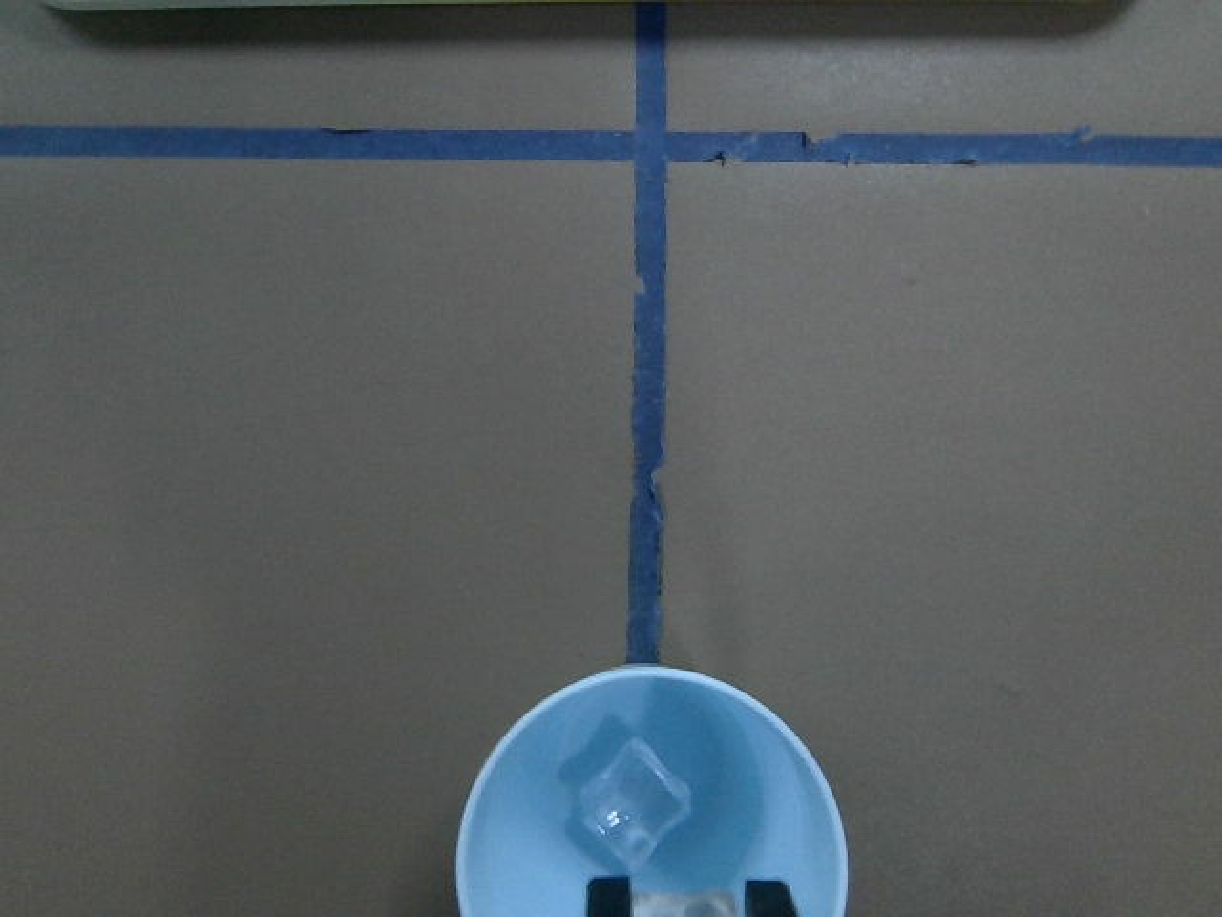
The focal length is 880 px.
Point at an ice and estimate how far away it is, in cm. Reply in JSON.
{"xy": [634, 803], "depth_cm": 24.5}
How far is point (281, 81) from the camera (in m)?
0.278
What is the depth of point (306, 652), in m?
0.261
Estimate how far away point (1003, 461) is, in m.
0.264
